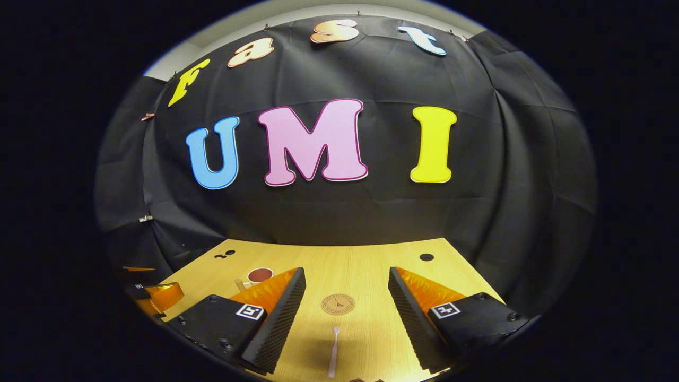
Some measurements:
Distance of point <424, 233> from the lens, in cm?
62.6 cm

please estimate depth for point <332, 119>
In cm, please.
50.0 cm

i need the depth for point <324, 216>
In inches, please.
24.7 in

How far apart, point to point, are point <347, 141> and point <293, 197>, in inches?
11.6 in

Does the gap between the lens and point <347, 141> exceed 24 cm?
yes

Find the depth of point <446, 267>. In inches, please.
16.9 in

